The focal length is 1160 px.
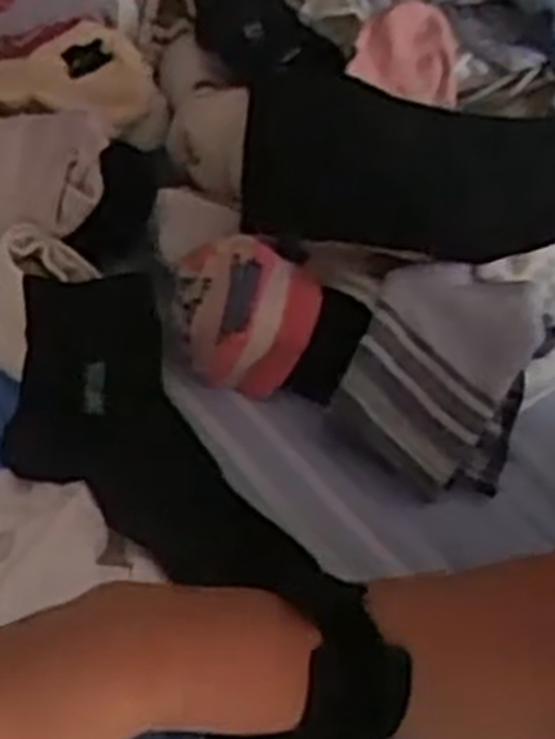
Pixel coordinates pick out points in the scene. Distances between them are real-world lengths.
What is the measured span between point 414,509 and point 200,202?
0.208m

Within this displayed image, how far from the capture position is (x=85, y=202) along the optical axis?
0.593 metres

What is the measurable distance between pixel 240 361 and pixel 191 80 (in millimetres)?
205

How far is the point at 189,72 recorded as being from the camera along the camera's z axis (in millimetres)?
726

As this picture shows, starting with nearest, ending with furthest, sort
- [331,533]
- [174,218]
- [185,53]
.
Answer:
[331,533]
[174,218]
[185,53]

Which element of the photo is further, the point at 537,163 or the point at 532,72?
the point at 532,72

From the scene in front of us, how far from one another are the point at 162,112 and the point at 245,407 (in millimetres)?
208

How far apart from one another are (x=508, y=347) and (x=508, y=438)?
4.8cm

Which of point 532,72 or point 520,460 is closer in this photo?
point 520,460

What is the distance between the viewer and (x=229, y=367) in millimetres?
620

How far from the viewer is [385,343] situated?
2.016ft

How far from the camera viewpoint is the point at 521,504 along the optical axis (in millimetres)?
622

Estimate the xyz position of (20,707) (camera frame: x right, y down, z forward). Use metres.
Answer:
(-0.062, 0.082, 0.275)

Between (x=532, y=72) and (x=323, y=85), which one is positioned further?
(x=532, y=72)

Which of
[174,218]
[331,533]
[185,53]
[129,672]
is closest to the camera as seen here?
[129,672]

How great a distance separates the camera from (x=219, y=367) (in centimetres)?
61.9

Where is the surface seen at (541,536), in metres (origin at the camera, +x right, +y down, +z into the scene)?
(0.137, 0.088, 0.610)

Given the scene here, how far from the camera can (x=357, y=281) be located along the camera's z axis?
65.2 centimetres

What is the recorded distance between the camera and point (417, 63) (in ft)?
2.343

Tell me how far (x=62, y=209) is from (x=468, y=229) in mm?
237

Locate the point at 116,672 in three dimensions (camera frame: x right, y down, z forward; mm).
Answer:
(-41, 78, 292)

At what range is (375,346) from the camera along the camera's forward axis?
613 mm

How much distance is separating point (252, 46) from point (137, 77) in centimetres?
7.8
